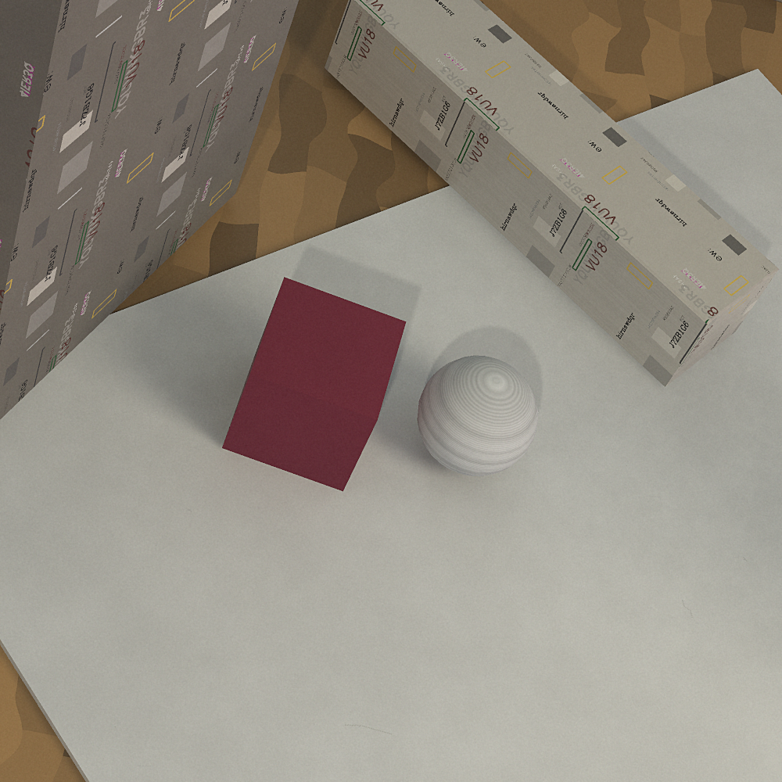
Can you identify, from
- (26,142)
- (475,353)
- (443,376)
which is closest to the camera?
(26,142)

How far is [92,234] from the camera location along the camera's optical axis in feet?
2.051

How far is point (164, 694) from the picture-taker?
617 millimetres

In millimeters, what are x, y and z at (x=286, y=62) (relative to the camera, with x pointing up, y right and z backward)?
(135, -43, -800)

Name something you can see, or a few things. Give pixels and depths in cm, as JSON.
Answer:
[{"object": "cube", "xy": [315, 385], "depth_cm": 64.8}]

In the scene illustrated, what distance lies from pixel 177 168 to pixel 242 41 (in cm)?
5.1

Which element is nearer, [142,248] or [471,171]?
[142,248]

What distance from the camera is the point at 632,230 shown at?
2.412ft

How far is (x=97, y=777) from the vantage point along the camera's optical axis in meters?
0.595

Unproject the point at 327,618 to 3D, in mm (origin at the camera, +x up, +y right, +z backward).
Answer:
(-76, -21, -650)

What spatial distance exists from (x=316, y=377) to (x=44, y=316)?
0.091 m

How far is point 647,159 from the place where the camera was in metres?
0.760

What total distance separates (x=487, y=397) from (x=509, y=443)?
18mm

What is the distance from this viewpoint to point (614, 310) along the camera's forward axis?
0.750 m

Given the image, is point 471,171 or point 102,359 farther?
point 471,171

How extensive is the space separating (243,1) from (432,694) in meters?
0.234

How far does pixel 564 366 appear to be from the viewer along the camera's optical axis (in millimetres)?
743

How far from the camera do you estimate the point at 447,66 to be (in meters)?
0.759
